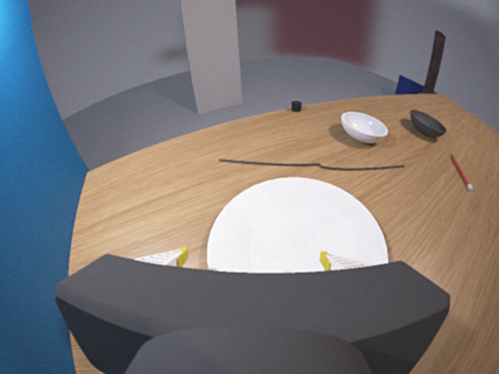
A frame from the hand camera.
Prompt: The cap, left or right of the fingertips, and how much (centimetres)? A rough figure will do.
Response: right 9 centimeters

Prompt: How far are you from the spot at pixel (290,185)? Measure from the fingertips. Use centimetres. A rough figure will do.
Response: 11 centimeters

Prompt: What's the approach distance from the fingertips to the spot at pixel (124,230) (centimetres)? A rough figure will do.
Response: 6 centimeters

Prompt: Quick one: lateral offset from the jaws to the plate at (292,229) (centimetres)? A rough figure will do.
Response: right 4 centimeters

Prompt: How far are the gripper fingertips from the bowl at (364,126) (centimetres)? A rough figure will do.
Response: 36 centimeters

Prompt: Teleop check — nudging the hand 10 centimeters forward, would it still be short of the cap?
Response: yes

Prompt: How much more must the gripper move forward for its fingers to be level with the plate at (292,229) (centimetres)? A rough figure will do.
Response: 6 centimeters

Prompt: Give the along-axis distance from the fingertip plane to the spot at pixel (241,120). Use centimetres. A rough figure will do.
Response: 26 centimeters

